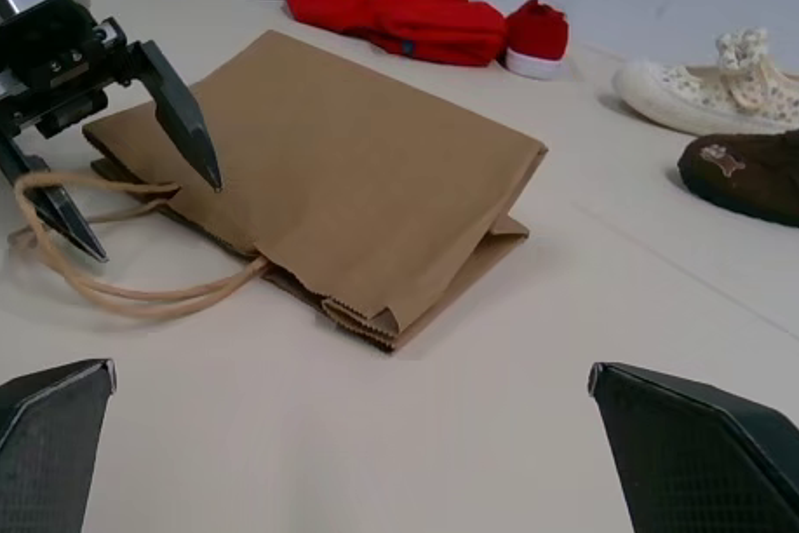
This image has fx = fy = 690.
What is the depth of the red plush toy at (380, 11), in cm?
76.9
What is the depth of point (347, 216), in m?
0.313
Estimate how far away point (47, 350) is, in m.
0.246
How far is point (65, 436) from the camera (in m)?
0.082
